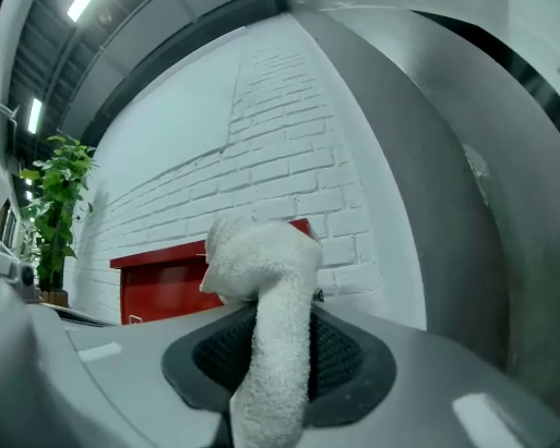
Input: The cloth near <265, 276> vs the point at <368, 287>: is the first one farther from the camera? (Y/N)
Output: N
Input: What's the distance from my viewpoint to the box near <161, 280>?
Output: It's about 7.5 inches away.
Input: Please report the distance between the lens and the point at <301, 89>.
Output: I'd estimate 20.8 inches.
